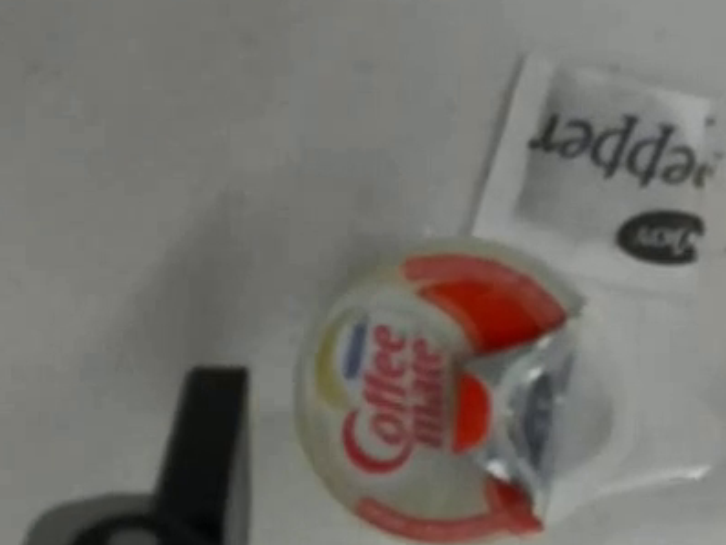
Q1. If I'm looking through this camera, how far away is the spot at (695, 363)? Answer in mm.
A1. 175

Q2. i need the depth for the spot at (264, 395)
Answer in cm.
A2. 17.8

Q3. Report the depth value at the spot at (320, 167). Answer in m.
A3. 0.172

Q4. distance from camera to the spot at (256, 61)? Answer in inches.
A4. 6.7

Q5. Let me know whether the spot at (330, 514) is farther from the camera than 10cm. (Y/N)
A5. Y

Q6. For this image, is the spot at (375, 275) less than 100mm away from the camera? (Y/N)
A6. N

